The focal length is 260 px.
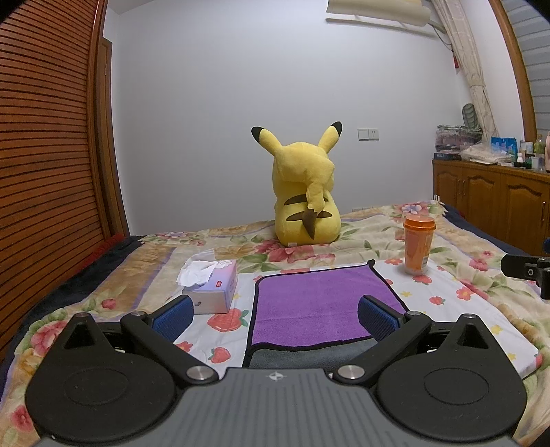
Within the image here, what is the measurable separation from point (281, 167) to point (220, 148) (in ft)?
3.573

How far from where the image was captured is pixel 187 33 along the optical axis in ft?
4.600

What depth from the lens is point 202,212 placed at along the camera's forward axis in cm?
184.7

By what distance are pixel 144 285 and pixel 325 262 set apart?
20.08 inches

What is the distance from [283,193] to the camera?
0.881 meters

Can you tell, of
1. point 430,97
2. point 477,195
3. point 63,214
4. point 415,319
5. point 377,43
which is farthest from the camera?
point 430,97

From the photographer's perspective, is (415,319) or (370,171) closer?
(415,319)

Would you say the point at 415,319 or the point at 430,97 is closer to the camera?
the point at 415,319

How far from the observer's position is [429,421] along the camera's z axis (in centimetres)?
3.6

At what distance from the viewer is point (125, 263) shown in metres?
0.731

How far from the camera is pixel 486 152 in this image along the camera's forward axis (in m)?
1.206

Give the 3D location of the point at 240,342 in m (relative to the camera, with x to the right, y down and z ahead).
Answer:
(-0.063, 0.172, 0.395)

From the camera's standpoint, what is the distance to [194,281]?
48.3 centimetres

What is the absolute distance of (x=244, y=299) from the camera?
1.750 ft

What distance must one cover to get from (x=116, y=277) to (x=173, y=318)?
0.679m

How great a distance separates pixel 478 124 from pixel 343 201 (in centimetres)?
133.1

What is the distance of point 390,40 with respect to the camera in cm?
145.9

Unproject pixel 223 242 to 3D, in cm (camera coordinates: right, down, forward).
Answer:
(-21.3, 1.6, 99.1)

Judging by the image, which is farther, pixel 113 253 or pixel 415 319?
pixel 113 253

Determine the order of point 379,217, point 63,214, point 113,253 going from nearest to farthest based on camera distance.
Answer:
point 63,214 < point 113,253 < point 379,217

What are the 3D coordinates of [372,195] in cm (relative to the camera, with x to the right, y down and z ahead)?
(72.3, -32.8, 185.7)

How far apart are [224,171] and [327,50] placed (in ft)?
3.985

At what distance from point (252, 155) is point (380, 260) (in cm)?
131.9
